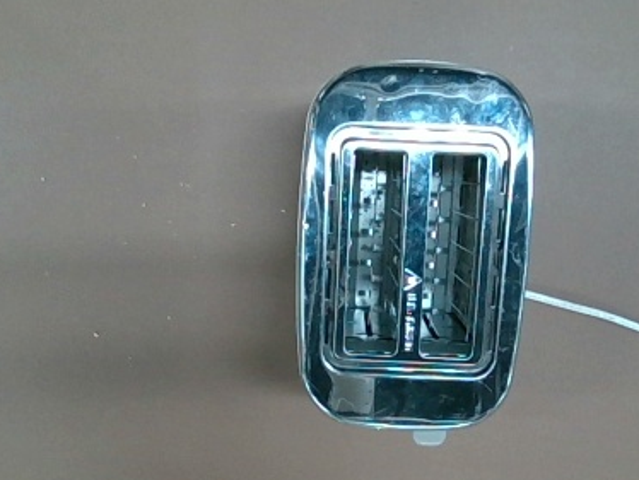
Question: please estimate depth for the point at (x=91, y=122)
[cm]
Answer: 62.1 cm

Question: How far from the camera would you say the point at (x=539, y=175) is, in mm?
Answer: 606 mm

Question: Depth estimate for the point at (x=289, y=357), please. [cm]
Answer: 63.4 cm

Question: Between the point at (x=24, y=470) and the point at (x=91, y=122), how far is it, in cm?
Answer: 35.2 cm

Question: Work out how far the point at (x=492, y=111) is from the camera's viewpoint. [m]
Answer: 0.428 m

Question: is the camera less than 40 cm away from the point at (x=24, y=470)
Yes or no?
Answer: No

